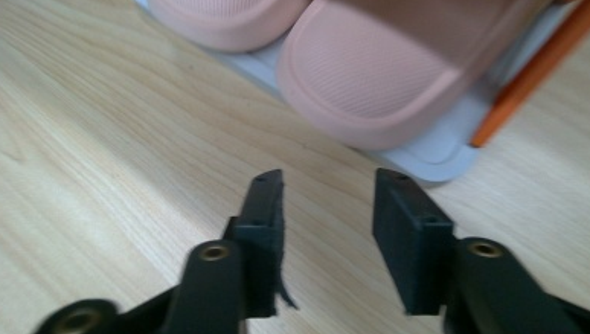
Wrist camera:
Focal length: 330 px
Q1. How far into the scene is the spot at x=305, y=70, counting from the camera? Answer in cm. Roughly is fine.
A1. Maybe 17 cm.

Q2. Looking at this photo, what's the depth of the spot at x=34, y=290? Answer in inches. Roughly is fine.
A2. Maybe 7 in.

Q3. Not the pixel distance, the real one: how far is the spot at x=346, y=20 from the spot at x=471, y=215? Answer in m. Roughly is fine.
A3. About 0.12 m.

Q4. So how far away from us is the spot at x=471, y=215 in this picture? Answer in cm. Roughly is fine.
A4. Maybe 18 cm.

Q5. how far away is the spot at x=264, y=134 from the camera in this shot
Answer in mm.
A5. It's roughly 197 mm from the lens.

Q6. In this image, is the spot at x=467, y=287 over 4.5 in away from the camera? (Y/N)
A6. N

